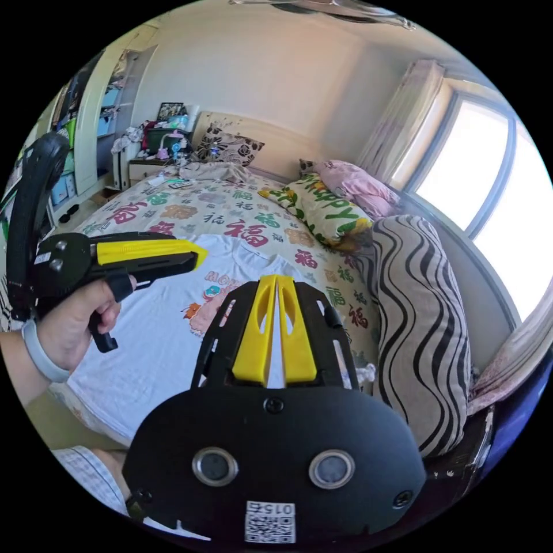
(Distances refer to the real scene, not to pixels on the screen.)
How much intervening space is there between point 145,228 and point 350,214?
110.6 cm

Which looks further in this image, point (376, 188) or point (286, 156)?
point (286, 156)

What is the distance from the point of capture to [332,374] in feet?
0.19

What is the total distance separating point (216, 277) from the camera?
54.1cm

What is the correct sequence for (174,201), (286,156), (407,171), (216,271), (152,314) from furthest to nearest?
(286,156), (407,171), (174,201), (216,271), (152,314)

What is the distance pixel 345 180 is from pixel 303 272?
2.520 feet

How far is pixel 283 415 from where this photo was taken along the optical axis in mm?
42

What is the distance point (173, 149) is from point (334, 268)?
192.4 centimetres

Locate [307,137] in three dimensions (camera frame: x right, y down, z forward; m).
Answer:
(0.315, -1.578, 1.373)

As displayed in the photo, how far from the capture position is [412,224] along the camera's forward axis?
2.070ft

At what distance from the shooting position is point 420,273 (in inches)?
18.14

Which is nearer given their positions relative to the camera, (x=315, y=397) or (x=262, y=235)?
(x=315, y=397)

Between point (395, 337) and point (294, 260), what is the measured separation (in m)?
0.54

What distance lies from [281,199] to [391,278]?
3.196ft

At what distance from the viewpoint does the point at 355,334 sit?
61.4 centimetres

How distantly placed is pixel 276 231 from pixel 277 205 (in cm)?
38.9

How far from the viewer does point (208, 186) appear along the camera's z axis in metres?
1.04

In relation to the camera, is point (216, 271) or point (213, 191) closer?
point (216, 271)

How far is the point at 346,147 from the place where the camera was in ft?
4.66

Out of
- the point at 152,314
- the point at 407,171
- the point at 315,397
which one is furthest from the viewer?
the point at 407,171

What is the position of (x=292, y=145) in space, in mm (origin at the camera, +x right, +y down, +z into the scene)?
(150, -1498, 1443)

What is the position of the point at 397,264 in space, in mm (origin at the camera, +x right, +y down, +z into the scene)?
(484, -63, 556)

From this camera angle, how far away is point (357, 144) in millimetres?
1375
